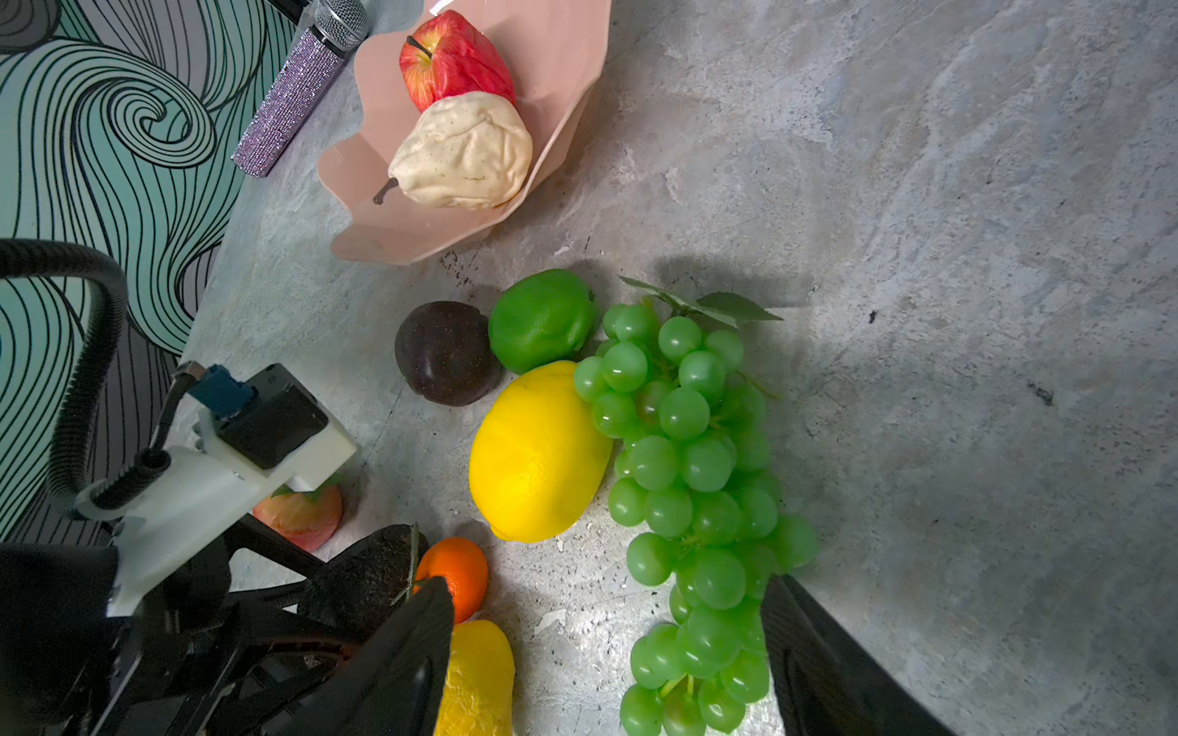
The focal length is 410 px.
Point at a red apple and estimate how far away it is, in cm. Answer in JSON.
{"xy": [451, 62], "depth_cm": 26.8}
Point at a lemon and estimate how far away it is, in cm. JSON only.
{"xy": [537, 453], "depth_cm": 17.6}
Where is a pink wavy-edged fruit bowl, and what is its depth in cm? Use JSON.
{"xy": [550, 37], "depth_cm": 29.7}
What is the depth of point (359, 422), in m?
0.332
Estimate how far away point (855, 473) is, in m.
0.170
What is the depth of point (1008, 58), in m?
0.181
